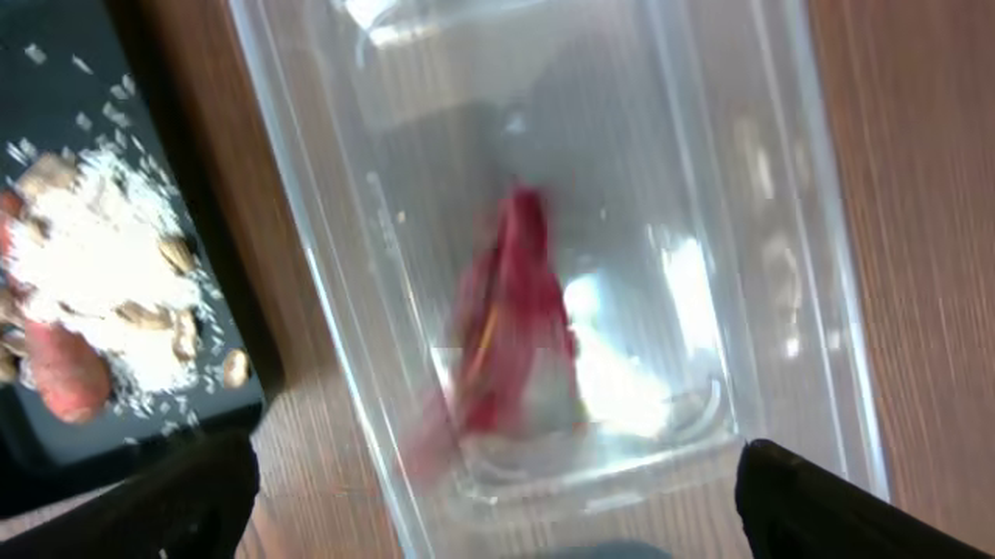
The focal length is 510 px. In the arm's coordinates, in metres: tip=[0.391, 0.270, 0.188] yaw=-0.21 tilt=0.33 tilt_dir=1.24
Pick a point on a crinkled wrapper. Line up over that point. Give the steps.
Crinkled wrapper: at (513, 333)
Going straight down, the gripper lands at: (484, 297)
Error right in the image ≈ 0.017 m
Error up in the image ≈ -0.022 m
Image right, in the arm's axes = (cos(yaw), sin(yaw)) = (cos(-0.21), sin(-0.21)) = (0.978, -0.208)
Image up, in the arm's axes = (-sin(yaw), cos(yaw)) = (0.208, 0.978)
Move = error right × image right + error up × image up = 0.017 × (0.978, -0.208) + (-0.022) × (0.208, 0.978) = (0.012, -0.025) m
New position = tip + move = (0.391, 0.270) + (0.012, -0.025) = (0.403, 0.245) m
Distance to move = √(0.012² + (-0.025)²) = 0.028 m
Lined up already (within 0.02 m)? 0.028 ≥ 0.02, so no
